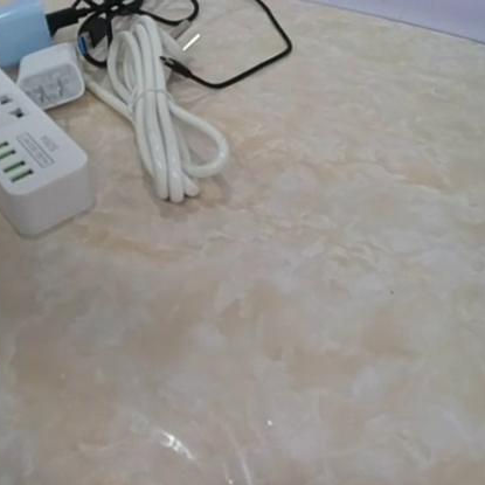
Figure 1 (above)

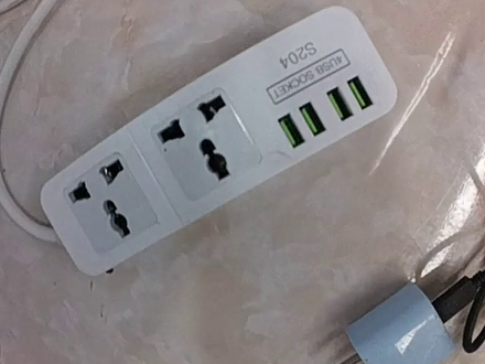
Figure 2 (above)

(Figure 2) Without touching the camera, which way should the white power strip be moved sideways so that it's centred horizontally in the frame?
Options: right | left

left

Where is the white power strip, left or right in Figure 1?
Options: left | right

left

